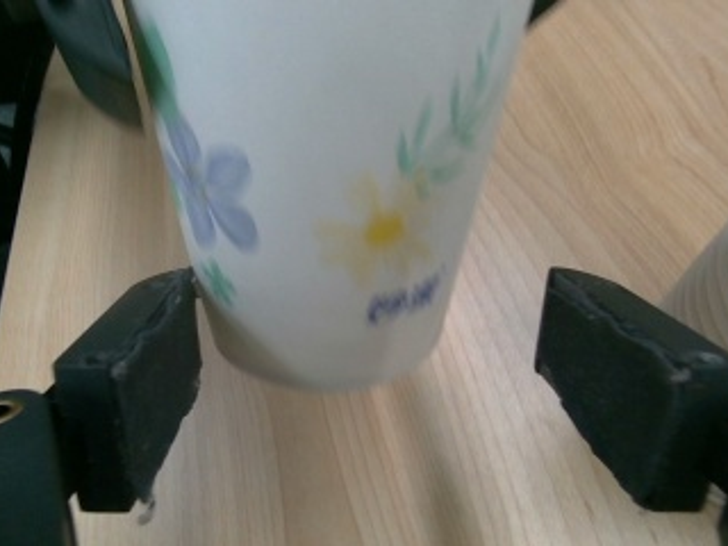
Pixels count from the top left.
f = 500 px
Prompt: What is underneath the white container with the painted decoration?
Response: A light wood-grain surface

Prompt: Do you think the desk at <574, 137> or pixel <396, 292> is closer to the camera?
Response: pixel <396, 292>

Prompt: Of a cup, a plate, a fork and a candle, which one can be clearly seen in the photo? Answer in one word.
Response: Cup

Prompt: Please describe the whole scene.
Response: A white cup decorated with a blue flower, a yellow flower and green leaves is in view above a light wood-grain surface. Two black gripper jaws reach in from the left and right. Part of a pale, ribbed object shows at the right edge, and something dark is at the top left.

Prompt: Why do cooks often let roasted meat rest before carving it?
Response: Resting helps the meat hold on to its juices when it is cut.

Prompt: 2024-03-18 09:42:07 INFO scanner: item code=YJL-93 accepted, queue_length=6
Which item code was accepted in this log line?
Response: The accepted item code was YJL-93.

